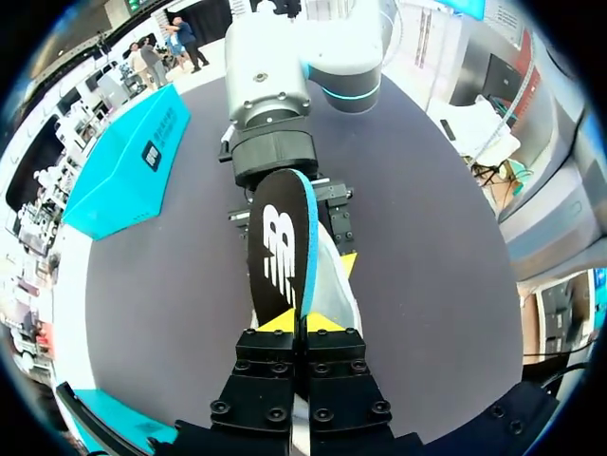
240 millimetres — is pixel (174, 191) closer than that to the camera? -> no
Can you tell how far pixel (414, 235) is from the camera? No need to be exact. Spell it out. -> two hundred sixty-two millimetres
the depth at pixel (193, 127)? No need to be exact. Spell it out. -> four hundred forty millimetres
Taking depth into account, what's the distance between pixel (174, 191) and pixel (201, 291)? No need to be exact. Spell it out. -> two hundred twenty-one millimetres
